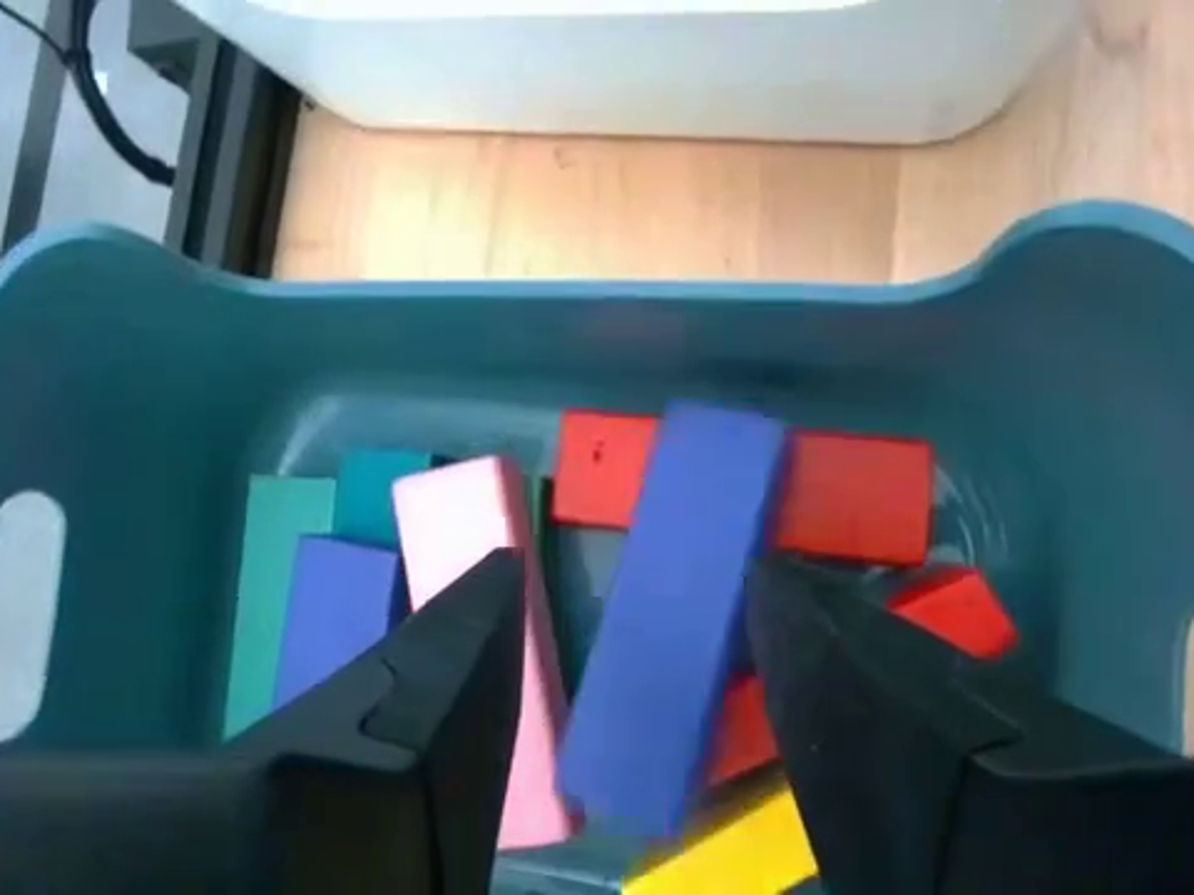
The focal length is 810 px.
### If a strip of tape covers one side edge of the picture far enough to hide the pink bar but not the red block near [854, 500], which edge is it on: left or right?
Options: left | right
left

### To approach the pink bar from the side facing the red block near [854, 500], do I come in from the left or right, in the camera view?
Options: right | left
right

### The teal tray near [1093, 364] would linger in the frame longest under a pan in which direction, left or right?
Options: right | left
right

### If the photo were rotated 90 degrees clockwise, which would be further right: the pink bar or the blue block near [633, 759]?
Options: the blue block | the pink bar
the pink bar

